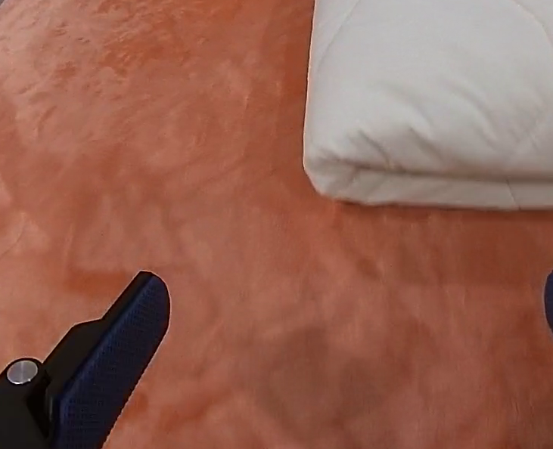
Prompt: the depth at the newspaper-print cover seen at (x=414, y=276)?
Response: I don't see any newspaper-print cover in this image.

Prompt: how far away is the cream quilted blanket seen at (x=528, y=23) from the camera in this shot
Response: 155 mm, roughly.

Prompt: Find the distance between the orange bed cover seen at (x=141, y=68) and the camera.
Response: Around 322 mm.

